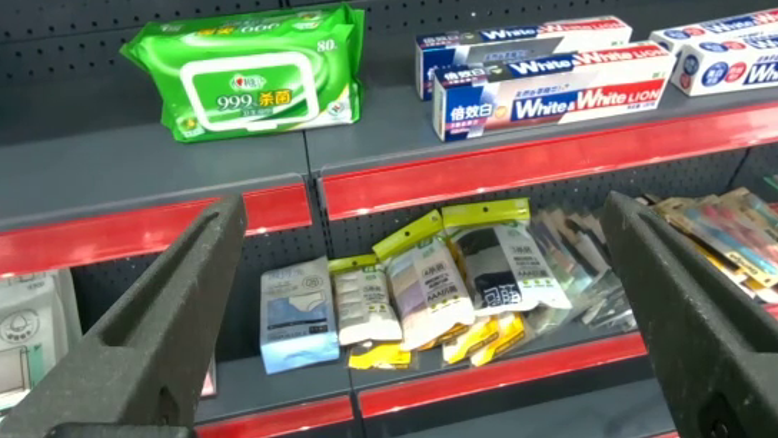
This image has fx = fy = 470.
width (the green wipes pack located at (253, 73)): 10.9 cm.
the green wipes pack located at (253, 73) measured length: 18.2 cm.
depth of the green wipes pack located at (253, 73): 42.1 cm.
